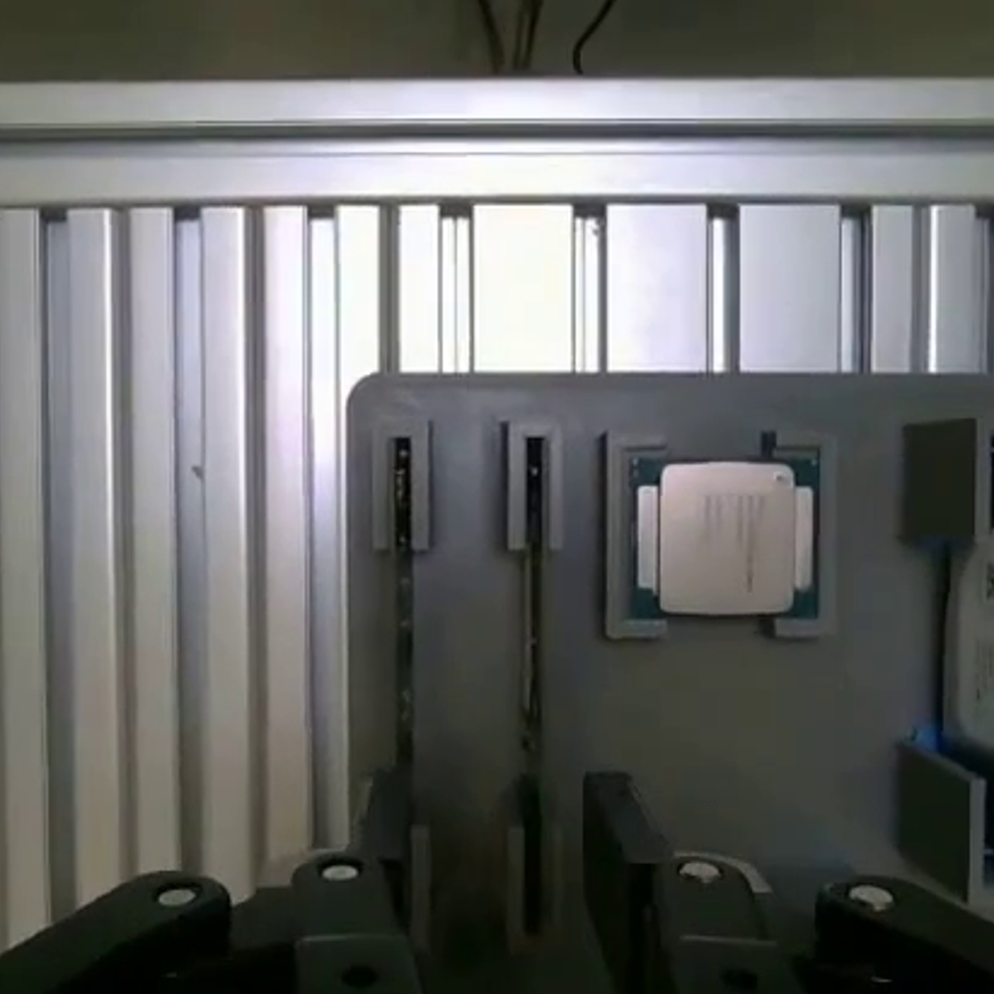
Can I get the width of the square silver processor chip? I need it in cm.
Somewhere near 3.8 cm.
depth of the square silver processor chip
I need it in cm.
26.3 cm, roughly.
